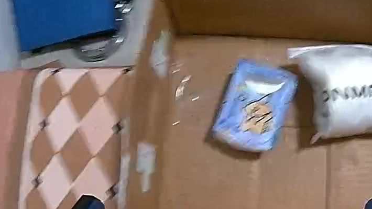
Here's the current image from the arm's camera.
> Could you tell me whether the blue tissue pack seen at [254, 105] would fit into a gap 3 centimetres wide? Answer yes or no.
no
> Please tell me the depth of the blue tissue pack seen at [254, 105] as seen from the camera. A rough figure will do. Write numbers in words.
thirty-seven centimetres
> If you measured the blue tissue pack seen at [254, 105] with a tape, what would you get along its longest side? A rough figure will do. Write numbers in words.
ten centimetres
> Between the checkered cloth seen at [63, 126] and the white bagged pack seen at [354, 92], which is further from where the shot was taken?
the checkered cloth
